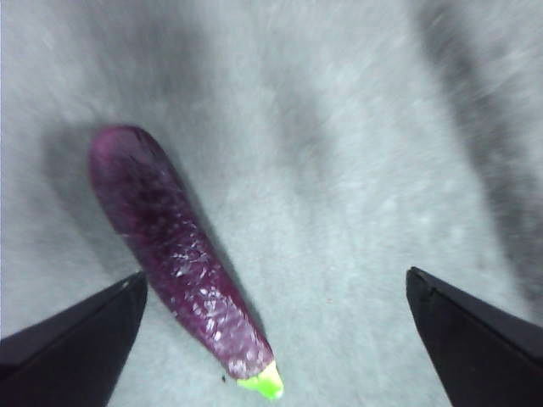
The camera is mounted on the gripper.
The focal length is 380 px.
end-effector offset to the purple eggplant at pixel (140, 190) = Left by 6.7 cm; up by 1.2 cm; forward by 6.5 cm
